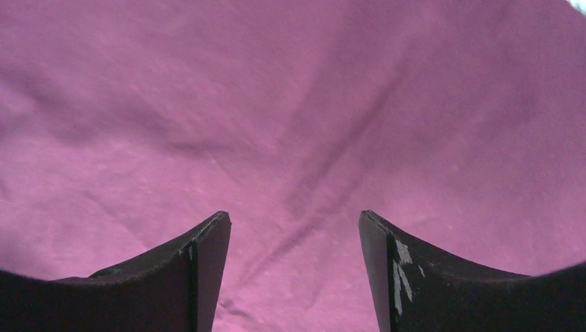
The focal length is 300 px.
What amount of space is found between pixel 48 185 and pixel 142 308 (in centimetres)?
24.5

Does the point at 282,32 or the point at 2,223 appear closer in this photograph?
the point at 282,32

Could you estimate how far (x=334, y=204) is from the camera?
0.619 feet

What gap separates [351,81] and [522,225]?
0.125m

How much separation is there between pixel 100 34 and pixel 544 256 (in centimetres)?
30.1

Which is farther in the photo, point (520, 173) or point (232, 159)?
point (232, 159)

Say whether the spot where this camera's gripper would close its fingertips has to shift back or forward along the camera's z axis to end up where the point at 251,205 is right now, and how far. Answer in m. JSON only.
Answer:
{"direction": "forward", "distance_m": 0.055}

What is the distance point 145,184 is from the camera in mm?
219

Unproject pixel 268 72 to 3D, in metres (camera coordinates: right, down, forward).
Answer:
(-0.018, -0.056, 0.173)

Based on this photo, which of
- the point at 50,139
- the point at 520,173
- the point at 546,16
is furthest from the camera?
the point at 50,139

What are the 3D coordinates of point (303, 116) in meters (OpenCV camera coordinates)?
(0.003, -0.031, 0.176)

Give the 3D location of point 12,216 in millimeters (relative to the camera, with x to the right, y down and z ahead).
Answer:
(-254, 41, 263)

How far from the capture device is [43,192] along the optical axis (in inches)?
9.67

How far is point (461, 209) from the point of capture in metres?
0.171

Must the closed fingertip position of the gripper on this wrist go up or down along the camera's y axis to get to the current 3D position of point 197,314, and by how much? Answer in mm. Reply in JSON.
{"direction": "down", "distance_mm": 23}

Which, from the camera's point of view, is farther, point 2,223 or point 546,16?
point 2,223

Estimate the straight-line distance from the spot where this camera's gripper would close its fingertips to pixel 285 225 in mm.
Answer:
55

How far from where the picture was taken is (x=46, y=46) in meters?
0.203

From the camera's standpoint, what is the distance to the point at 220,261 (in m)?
0.131

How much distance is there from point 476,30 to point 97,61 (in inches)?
8.93

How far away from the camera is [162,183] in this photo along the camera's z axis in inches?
8.48

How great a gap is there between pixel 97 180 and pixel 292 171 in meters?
0.156

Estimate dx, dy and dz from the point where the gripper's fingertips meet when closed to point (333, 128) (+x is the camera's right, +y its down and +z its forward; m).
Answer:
(0.022, -0.050, 0.026)

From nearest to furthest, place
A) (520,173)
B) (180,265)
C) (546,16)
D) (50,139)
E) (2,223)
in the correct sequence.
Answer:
(180,265) → (546,16) → (520,173) → (50,139) → (2,223)

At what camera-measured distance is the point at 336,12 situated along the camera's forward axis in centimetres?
15.6

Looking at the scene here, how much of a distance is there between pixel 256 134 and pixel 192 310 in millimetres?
113

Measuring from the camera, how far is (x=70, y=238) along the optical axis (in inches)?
10.09
